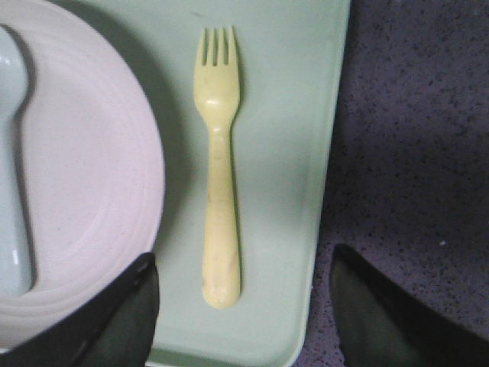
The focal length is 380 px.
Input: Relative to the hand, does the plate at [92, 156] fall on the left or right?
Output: left
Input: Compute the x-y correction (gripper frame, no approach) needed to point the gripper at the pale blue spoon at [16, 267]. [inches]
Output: 5.3 in left, then 2.2 in down
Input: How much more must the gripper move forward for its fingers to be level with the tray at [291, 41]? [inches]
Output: 4.8 in
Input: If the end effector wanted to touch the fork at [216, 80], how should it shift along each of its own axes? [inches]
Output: 0.7 in left, then 1.8 in up, then 4.5 in forward
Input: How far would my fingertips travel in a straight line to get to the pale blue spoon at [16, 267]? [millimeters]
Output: 171 mm
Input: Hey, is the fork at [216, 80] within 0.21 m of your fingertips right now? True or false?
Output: true
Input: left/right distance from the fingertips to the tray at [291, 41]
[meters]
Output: 0.023 m right
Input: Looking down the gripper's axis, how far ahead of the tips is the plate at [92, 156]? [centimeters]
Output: 11.2 cm
